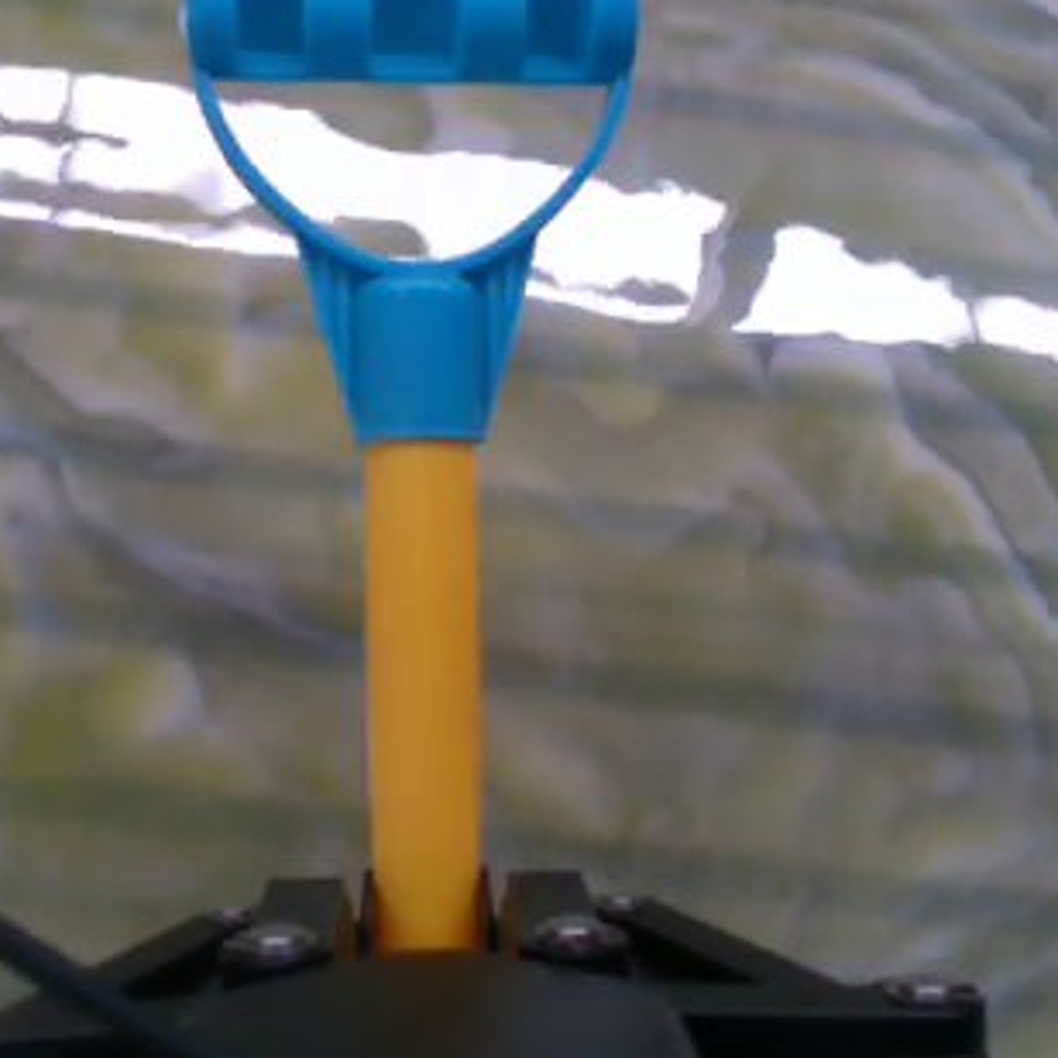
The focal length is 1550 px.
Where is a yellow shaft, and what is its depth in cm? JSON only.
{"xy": [424, 527], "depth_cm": 15.9}
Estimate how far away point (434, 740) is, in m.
0.16
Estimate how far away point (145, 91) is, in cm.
39.2
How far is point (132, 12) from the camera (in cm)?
39.9
